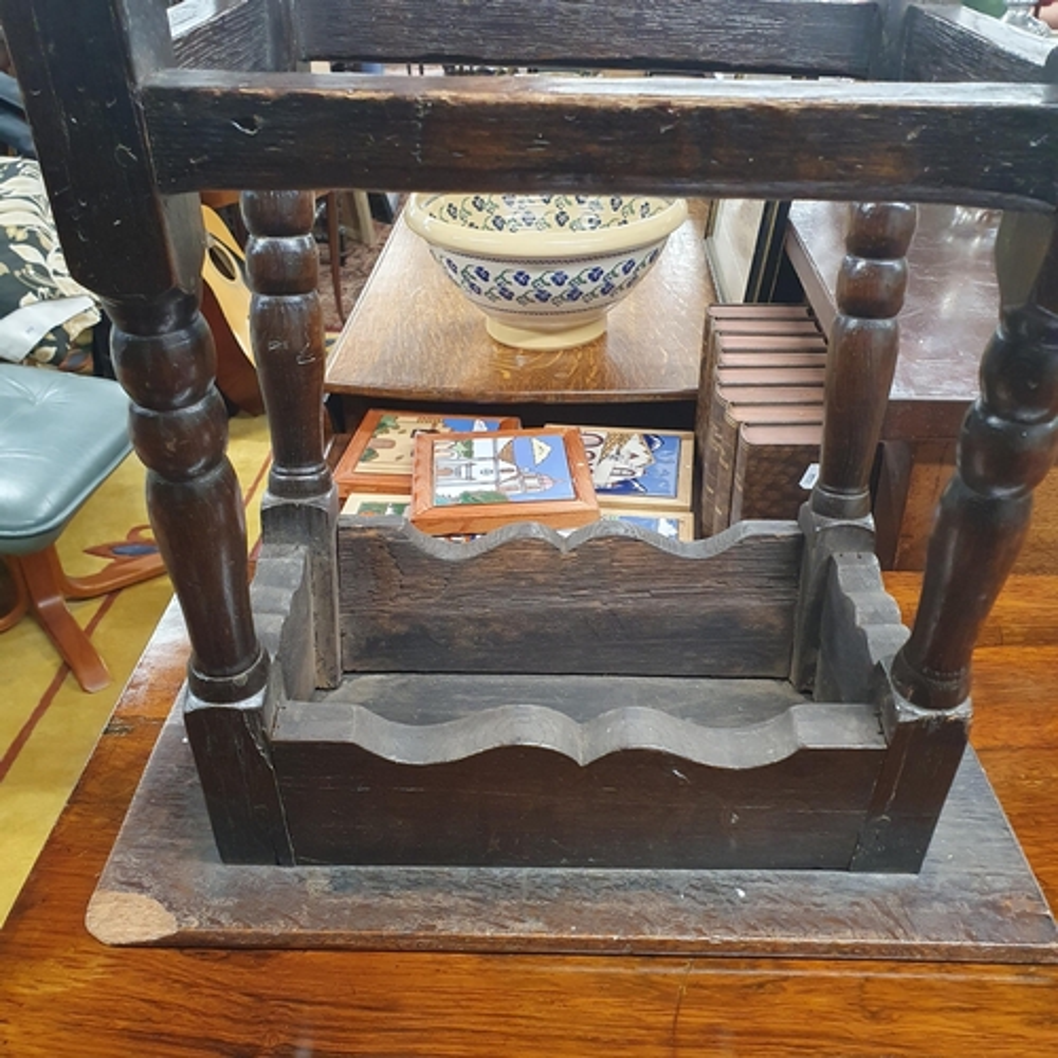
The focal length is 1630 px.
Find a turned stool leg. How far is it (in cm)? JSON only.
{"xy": [295, 403], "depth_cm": 110.0}
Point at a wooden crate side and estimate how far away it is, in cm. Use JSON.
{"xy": [568, 599], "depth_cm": 112.6}
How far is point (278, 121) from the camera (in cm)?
80.7
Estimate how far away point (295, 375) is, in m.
1.088
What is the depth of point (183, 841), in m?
1.004
